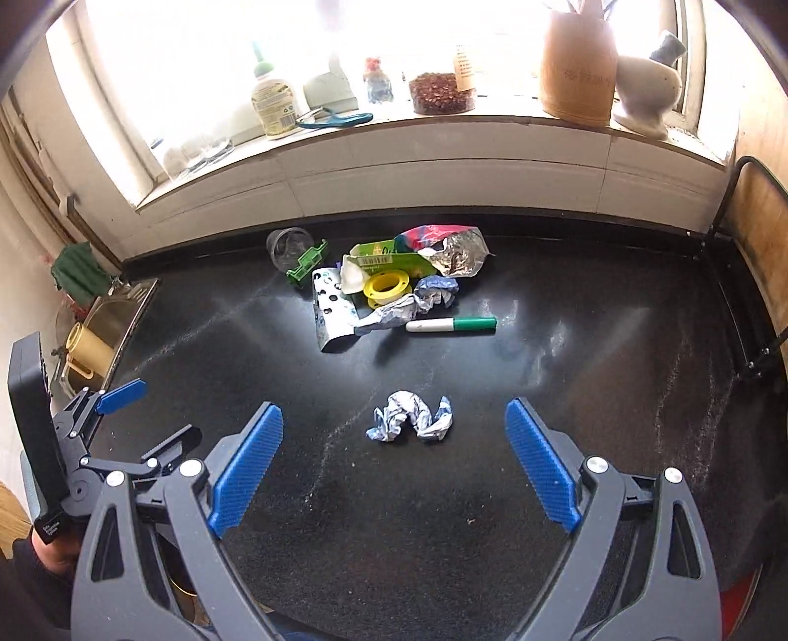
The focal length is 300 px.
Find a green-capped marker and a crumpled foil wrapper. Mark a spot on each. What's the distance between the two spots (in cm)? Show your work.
Green-capped marker: pixel (451, 323), depth ≈ 32.4 cm
Crumpled foil wrapper: pixel (411, 417), depth ≈ 26.4 cm
Difference in the image plane ≈ 9.6 cm
Depth difference = 32.4 - 26.4 = 6.0 cm
Distance = sqrt(difference in the image plane^2 + depth difference^2) = sqrt(9.6^2 + 6.0^2) = 11.3 cm
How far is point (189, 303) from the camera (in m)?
0.474
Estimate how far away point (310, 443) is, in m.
0.292
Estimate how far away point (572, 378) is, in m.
0.271
